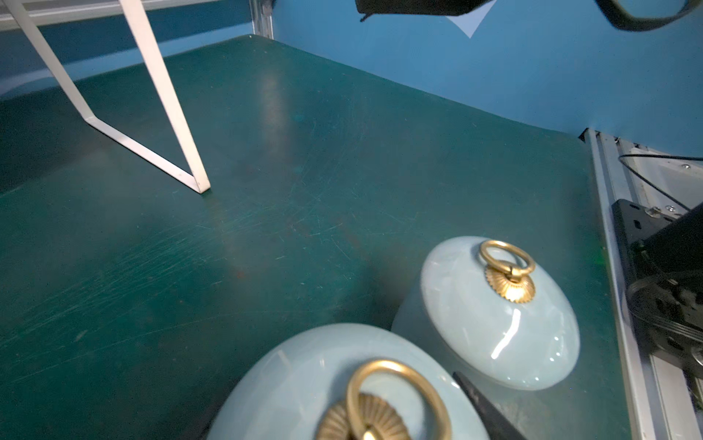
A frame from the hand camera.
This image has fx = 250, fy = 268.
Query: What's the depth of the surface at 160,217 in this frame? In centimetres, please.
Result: 22.1 centimetres.
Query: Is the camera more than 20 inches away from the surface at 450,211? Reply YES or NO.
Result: NO
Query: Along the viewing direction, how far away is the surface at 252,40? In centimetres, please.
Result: Depth: 51.5 centimetres.
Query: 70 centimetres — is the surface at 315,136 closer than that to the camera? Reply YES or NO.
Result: YES
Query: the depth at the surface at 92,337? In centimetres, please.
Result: The camera is 16.0 centimetres from the surface at 92,337.
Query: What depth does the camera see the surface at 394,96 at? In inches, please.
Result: 17.1 inches.
